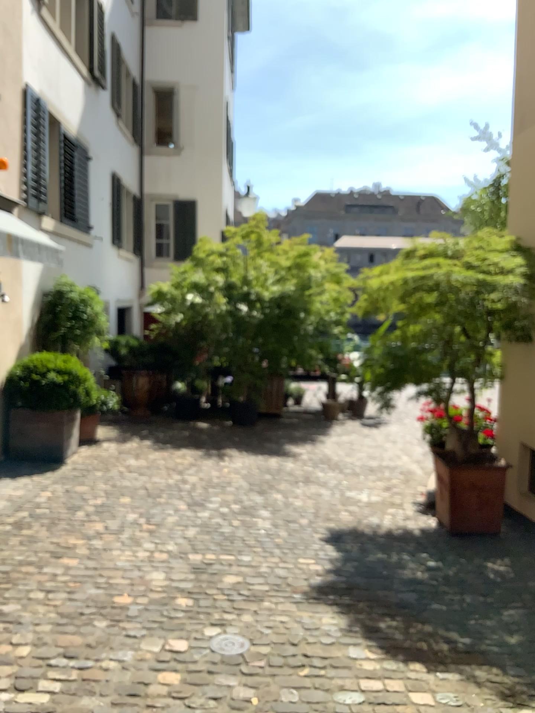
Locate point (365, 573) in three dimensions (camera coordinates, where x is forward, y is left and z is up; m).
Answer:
(3.76, -0.60, -1.37)

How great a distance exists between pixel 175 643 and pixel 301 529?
6.66 feet

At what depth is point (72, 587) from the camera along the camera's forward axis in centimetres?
333

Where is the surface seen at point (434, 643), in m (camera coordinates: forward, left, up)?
(2.91, -0.80, -1.40)

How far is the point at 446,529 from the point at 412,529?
26 cm

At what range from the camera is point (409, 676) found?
260 centimetres

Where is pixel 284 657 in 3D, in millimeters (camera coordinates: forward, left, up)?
(2691, -70, -1354)

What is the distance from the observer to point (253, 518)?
4.94 meters

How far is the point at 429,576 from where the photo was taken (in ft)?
12.4

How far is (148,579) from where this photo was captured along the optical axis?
138 inches

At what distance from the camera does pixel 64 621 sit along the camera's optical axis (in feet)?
9.64

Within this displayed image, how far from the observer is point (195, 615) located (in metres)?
3.05

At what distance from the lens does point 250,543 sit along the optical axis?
427 centimetres

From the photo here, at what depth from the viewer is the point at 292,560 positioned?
13.0 ft
